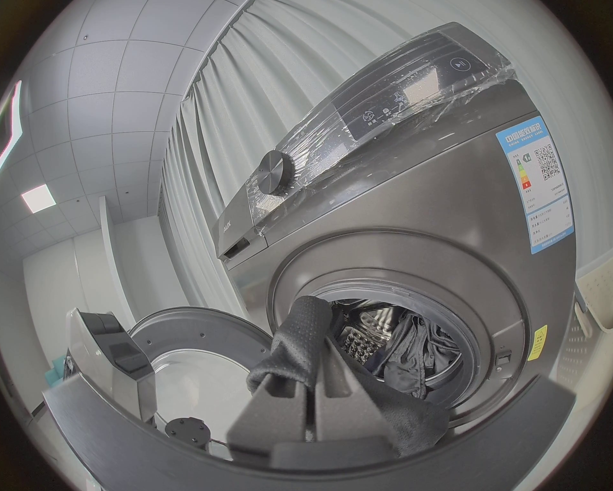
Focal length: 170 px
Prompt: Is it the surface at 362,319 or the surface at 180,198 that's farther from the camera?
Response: the surface at 180,198

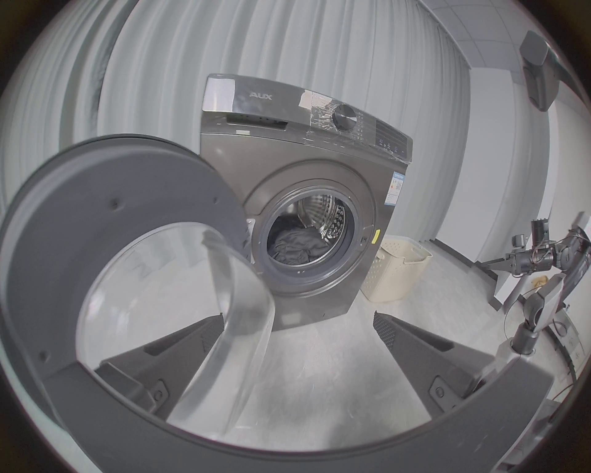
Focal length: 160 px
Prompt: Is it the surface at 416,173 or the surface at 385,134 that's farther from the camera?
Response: the surface at 416,173

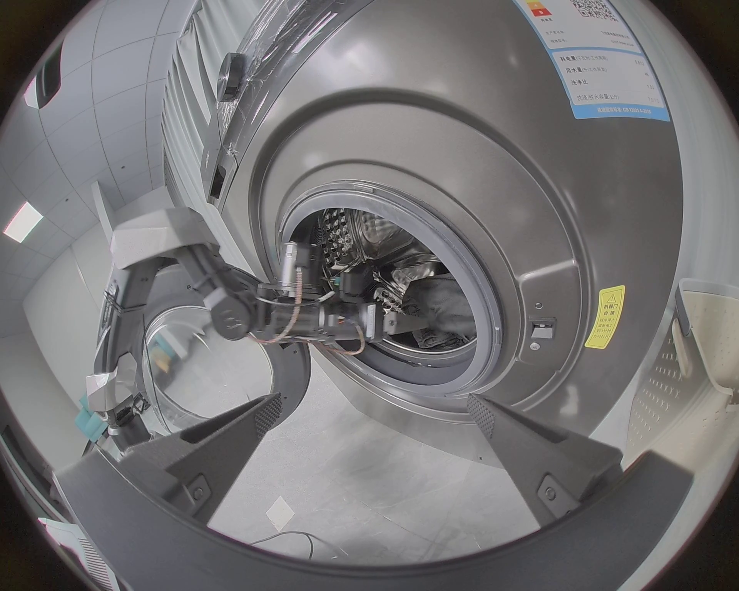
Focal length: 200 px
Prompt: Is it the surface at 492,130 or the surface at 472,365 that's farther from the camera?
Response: the surface at 472,365

